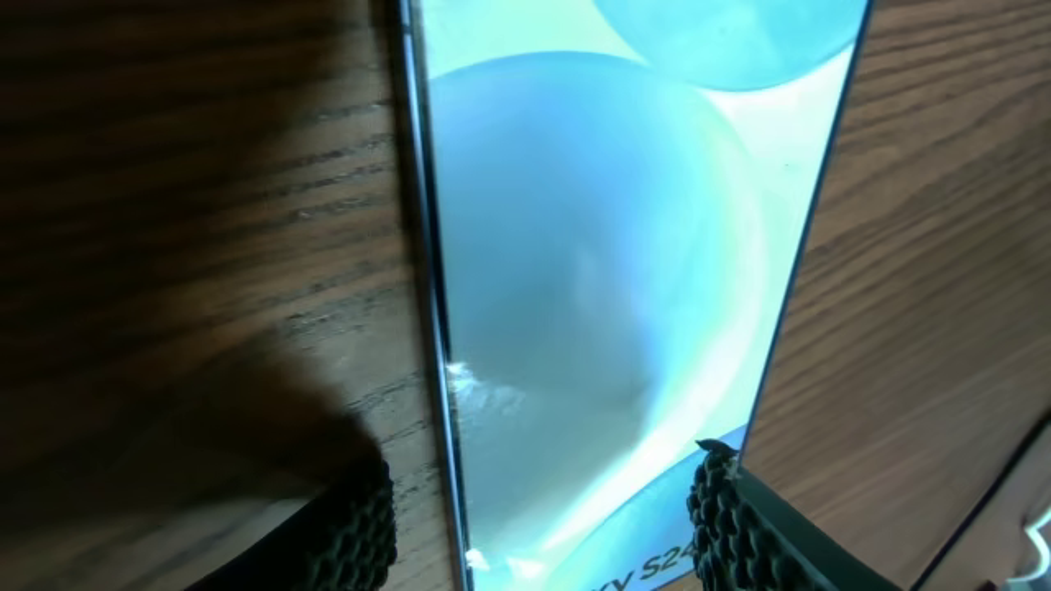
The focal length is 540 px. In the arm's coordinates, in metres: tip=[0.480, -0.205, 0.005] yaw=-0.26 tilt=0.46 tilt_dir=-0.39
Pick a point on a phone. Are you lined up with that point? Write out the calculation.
Phone: pixel (621, 120)
Where the gripper would land: (507, 461)
Offset right in the picture ≈ 0.017 m
Offset up in the picture ≈ 0.061 m
Picture right, in the arm's axes = (cos(yaw), sin(yaw)) = (cos(-0.26), sin(-0.26)) = (0.966, -0.257)
Picture up, in the arm's axes = (-sin(yaw), cos(yaw)) = (0.257, 0.966)
Move = offset right × picture right + offset up × picture up = 0.017 × (0.966, -0.257) + 0.061 × (0.257, 0.966) = (0.032, 0.055) m
New position = tip + move = (0.480, -0.205) + (0.032, 0.055) = (0.512, -0.150) m
Length of the move = √(0.032² + 0.055²) = 0.064 m
Lined up (within 0.02 m)? 0.064 ≥ 0.02, so no
